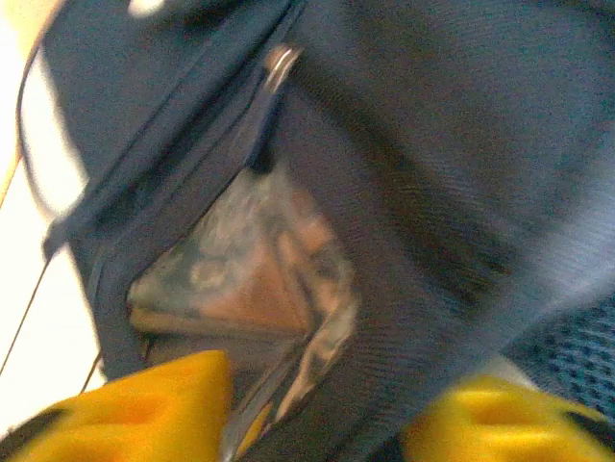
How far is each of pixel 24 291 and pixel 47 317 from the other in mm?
43

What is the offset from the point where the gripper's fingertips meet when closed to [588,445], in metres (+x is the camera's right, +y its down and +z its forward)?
(0.040, -0.003, -0.038)

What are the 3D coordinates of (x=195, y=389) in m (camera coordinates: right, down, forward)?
(-0.021, 0.030, 0.072)

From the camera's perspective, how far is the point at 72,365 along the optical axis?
29.7cm

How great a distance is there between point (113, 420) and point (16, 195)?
38.2 cm

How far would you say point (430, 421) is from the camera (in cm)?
7.2

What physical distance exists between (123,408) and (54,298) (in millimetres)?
302

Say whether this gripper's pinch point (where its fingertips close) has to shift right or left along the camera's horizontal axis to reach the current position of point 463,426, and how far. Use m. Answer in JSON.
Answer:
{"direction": "right", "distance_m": 0.024}

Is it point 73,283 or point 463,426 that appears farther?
point 73,283

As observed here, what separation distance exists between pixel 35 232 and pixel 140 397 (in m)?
0.34

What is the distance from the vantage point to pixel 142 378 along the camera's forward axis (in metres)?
0.08

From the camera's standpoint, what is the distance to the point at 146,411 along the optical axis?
0.234ft

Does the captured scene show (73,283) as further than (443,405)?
Yes

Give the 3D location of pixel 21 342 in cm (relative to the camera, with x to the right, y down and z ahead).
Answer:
(-24.9, 9.5, 33.0)

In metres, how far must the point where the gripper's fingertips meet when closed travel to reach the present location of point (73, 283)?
0.28

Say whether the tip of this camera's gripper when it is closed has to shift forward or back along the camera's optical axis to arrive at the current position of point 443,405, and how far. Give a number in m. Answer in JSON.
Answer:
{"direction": "back", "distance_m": 0.027}

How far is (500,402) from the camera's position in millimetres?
71

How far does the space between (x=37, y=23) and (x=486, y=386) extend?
44.5 cm

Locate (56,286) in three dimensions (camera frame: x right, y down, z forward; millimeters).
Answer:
(-209, 45, 316)

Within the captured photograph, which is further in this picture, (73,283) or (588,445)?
(73,283)

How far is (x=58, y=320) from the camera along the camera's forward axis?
0.31 meters

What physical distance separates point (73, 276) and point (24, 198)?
108 mm

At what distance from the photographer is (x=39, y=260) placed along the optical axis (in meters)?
0.33

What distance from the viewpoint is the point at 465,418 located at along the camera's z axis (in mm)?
62

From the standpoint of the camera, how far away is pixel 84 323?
29.5 cm
